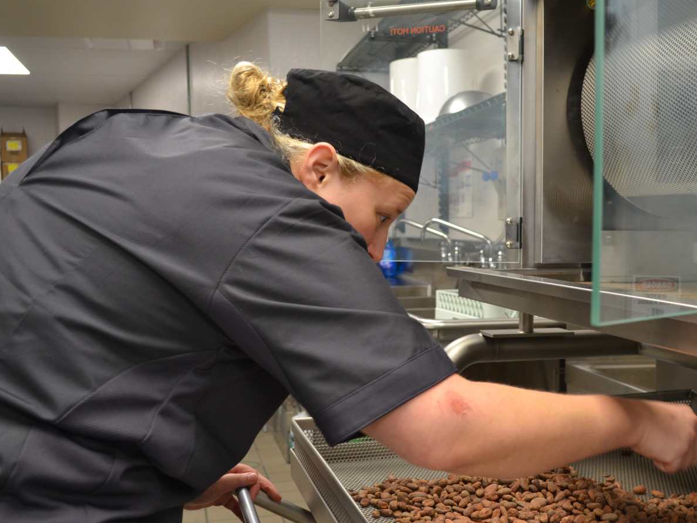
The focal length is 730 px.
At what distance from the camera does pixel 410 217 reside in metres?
3.04

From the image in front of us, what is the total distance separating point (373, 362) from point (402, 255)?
2.78 m

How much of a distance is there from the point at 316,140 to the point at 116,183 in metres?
0.28

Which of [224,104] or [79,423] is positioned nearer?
[79,423]

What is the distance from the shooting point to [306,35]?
15.3 ft

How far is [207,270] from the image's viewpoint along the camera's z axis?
75cm

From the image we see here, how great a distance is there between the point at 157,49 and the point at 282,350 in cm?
617

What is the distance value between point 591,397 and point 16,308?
62 cm

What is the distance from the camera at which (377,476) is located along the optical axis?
1045 mm

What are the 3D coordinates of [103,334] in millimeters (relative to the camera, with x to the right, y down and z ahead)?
(-256, 77, 786)

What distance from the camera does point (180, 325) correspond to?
0.79 metres

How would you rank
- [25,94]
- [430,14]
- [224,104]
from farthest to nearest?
[25,94] → [224,104] → [430,14]

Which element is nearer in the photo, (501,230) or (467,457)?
(467,457)

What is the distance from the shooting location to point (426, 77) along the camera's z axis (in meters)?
2.80

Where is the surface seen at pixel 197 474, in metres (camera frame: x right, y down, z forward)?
(-0.17, 0.24, 0.82)

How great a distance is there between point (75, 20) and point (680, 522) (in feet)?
16.4

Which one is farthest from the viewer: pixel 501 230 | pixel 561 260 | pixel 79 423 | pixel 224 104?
pixel 224 104

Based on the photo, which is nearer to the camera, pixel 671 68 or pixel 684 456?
pixel 671 68

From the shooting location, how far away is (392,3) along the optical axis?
6.61 feet

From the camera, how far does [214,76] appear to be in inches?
218

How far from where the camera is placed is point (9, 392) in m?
0.78

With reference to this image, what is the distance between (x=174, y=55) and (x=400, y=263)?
3998mm

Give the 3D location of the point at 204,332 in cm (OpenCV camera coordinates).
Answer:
(-15, 8, 80)
